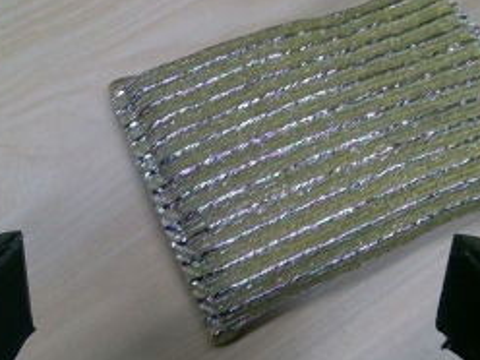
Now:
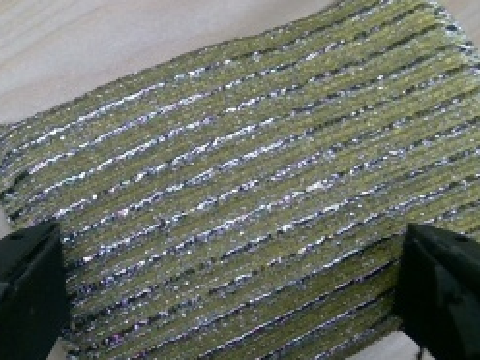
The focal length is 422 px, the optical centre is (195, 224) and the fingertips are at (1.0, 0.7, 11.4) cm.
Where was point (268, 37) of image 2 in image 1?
[329, 19]
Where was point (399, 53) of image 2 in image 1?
[426, 29]
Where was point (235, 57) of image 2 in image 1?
[306, 29]
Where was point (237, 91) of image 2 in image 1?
[308, 52]
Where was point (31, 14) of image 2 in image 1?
[153, 1]
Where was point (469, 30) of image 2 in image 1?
out of view
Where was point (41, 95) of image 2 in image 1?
[161, 56]
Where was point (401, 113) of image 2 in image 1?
[429, 68]
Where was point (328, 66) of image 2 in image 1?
[374, 37]
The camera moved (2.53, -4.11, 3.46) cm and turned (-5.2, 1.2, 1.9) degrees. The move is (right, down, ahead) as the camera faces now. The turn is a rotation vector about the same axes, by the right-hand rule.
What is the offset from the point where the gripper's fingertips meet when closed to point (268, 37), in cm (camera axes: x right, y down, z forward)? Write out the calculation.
Same point in image 1: (329, 19)
Lens distortion: small
Corrected for the turn = (329, 19) rotated by (5.2, -1.2, -1.9) degrees = (318, -34)
Disparity in y = -34 − 37 = -71 px
Pixels from centre = -34 − 224 = -258 px
Depth = (focal length × move down − pixels from centre × move ahead) ÷ disparity = (422 × (-4.11) − (-258) × 3.46) ÷ (-71) = (-1734.42 − (-892.68)) ÷ (-71) = -841.74 ÷ (-71) = 11.9 cm
Right of the camera = (x − centre x) × depth ÷ focal length = (268 − 195) × 11.9 ÷ 422 = 2.1 cm
Down from the camera = (y − centre y) × depth ÷ focal length = (37 − 224) × 11.9 ÷ 422 = -5.3 cm
Offset = (right, down, depth) − fingertips = (2.1, -5.3, 11.9) − (1.0, 0.7, 11.4) = (1.1, -6.0, 0.5) cm
Would closing now pinch that exact spot? no
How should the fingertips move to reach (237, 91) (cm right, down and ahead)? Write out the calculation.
Same point in image 1: (308, 52)
Lens distortion: small
Corrected for the turn = (308, 52) rotated by (5.2, -1.2, -1.9) degrees = (297, 3)
Disparity in y = 3 − 91 = -88 px
Pixels from centre = 3 − 224 = -221 px
Depth = (focal length × move down − pixels from centre × move ahead) ÷ disparity = (422 × (-4.11) − (-221) × 3.46) ÷ (-88) = (-1734.42 − (-764.66)) ÷ (-88) = -969.76 ÷ (-88) = 11.0 cm
Right of the camera = (x − centre x) × depth ÷ focal length = (237 − 195) × 11.0 ÷ 422 = 1.1 cm
Down from the camera = (y − centre y) × depth ÷ focal length = (91 − 224) × 11.0 ÷ 422 = -3.5 cm
Offset = (right, down, depth) − fingertips = (1.1, -3.5, 11.0) − (1.0, 0.7, 11.4) = (0.1, -4.2, -0.4) cm
Would closing now pinch that exact spot? no
